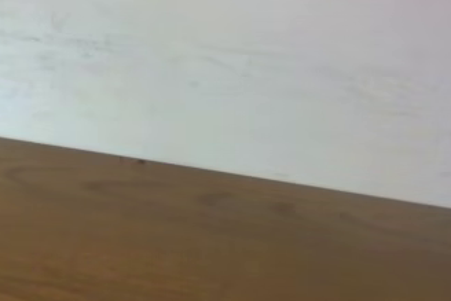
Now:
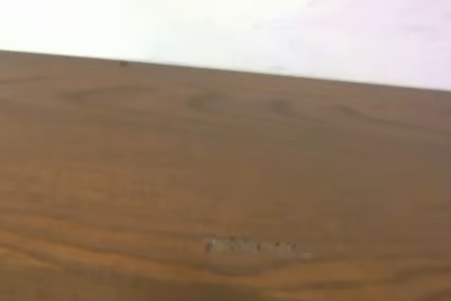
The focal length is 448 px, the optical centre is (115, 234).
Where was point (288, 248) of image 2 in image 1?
out of view
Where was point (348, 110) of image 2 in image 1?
[348, 216]
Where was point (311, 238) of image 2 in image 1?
out of view
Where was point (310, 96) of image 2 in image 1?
[312, 202]
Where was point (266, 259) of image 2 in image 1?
out of view
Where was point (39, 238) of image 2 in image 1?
out of view
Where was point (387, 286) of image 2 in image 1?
out of view
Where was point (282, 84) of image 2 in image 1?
[286, 189]
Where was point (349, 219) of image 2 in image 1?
out of view
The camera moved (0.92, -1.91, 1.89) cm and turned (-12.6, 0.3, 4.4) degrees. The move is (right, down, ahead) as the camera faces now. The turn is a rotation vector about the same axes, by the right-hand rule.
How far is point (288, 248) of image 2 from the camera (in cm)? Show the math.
Match in image 1: out of view, so can't triangulate
Depth ≈ 33.5 cm
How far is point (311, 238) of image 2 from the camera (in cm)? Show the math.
Match in image 1: out of view, so can't triangulate
Depth ≈ 34.3 cm
